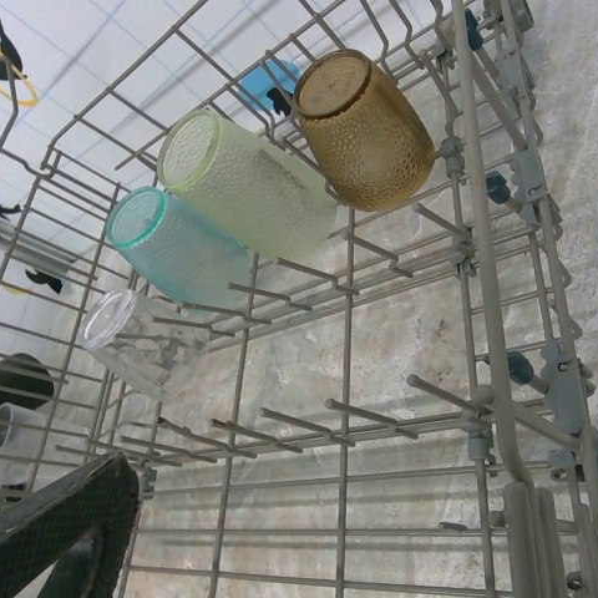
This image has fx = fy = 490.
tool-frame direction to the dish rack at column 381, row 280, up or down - down
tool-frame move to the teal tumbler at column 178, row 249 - 5.6 inches left, then 2.1 inches down, then 10.8 inches forward
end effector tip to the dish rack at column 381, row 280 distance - 9.9 inches
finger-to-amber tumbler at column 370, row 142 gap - 8.9 inches
